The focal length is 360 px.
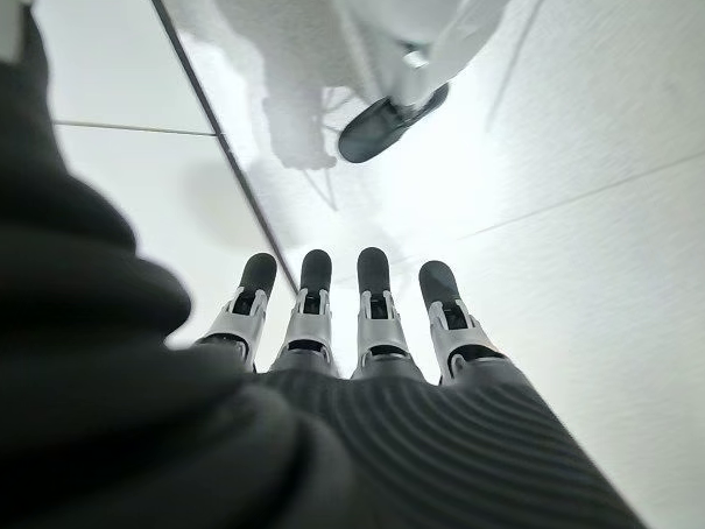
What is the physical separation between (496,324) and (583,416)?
7.67 inches

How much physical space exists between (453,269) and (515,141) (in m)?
0.20

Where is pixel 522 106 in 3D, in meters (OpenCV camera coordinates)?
(0.233, -0.221, 0.526)

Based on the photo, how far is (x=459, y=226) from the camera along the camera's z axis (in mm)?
576

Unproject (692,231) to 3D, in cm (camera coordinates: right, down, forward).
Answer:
(46.7, -4.9, 56.2)

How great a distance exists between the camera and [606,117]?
526 mm

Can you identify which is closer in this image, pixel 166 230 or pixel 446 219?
pixel 166 230

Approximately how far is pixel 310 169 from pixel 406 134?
0.15 metres

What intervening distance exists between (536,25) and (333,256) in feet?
1.38

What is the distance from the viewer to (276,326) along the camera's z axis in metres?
0.47

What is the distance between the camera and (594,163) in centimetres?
54.3

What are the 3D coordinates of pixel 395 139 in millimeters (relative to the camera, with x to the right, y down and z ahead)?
(61, -181, 524)

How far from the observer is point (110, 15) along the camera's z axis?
0.34 meters

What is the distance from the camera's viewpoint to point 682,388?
62.0 centimetres

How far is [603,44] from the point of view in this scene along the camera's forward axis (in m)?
0.50

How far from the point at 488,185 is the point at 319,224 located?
25.9 cm

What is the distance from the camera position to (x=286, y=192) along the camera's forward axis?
1.886ft

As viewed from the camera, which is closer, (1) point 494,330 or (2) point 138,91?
(2) point 138,91

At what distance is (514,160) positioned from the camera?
546 mm

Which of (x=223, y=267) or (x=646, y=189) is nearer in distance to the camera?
(x=223, y=267)

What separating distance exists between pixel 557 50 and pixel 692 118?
0.20m
